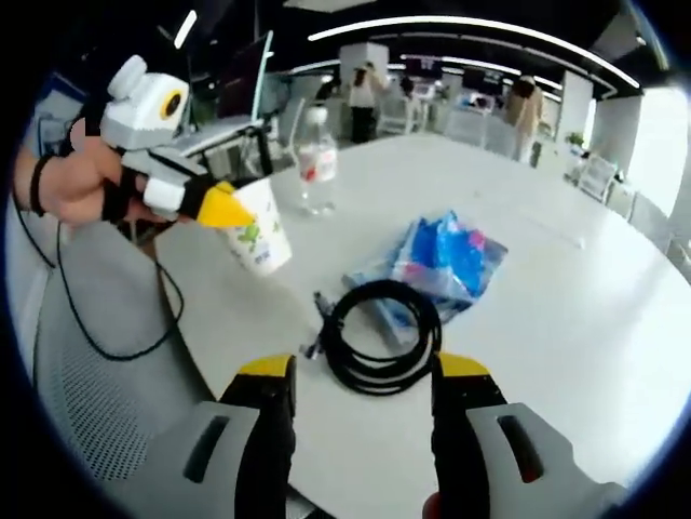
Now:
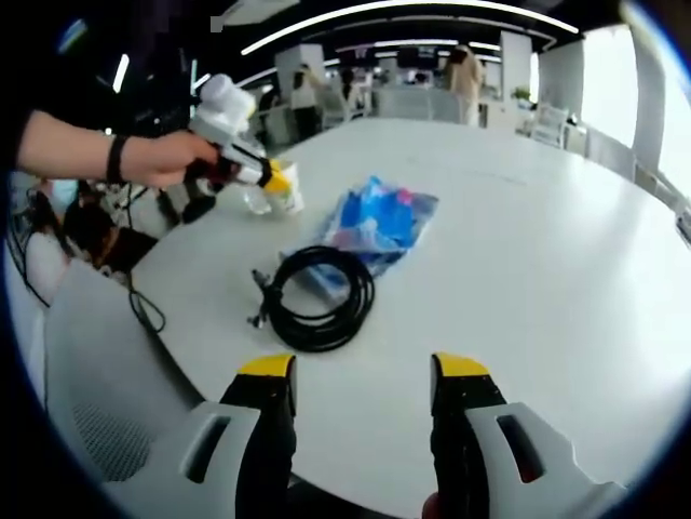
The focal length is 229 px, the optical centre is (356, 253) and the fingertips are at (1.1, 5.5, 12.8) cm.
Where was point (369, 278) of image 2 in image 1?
[438, 325]
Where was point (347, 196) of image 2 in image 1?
[418, 223]
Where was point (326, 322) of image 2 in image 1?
[387, 366]
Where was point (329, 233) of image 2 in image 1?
[399, 262]
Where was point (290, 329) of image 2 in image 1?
[347, 366]
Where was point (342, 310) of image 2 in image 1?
[406, 357]
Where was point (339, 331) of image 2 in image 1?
[399, 378]
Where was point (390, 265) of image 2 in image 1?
[458, 313]
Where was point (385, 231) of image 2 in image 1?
[457, 275]
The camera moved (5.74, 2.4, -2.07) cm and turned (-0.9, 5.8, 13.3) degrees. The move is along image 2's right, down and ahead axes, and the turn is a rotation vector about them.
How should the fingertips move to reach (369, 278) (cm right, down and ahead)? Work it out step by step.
Match in image 1: (438, 325)
Lens distortion: too large to triangulate
Depth by eye ≈ 22.8 cm
Right of the camera = (x - centre x) × depth / focal length = (369 - 356) × 22.8 / 229 = 1.3 cm
Down from the camera = (y - centre y) × depth / focal length = (278 - 253) × 22.8 / 229 = 2.5 cm
From the fingertips = (right, down, depth) - fingertips = (1.3, 2.5, 22.8) - (1.1, 5.5, 12.8) = (0.2, -3.0, 10.0) cm
Is that point where the fingertips would close? no
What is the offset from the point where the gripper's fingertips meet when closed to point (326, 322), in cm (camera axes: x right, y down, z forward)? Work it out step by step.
Match in image 1: (387, 366)
Lens distortion: too large to triangulate
Depth by eye ≈ 20.3 cm
Right of the camera ≈ -2.8 cm
Down from the camera ≈ 6.4 cm
From the fingertips = (right, down, depth) - fingertips = (-2.8, 6.4, 20.3) - (1.1, 5.5, 12.8) = (-3.9, 0.9, 7.5) cm
Is that point where the fingertips would close? no
